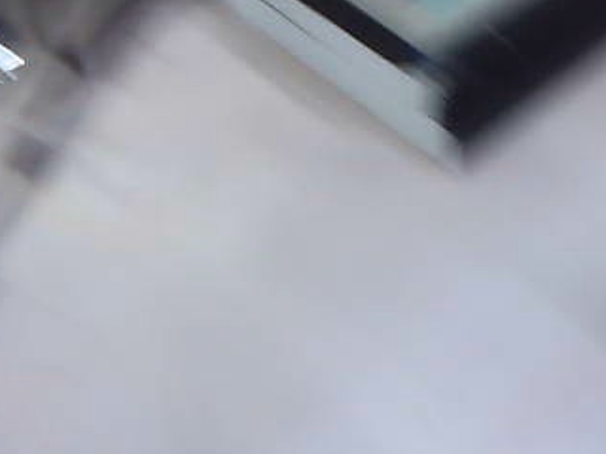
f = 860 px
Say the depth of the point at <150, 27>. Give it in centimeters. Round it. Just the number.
56

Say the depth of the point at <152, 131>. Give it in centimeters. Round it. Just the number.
50

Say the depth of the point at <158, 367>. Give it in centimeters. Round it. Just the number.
40

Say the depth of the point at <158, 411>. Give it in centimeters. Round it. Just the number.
39

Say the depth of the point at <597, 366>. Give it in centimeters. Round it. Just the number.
38

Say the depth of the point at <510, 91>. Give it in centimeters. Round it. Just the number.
46

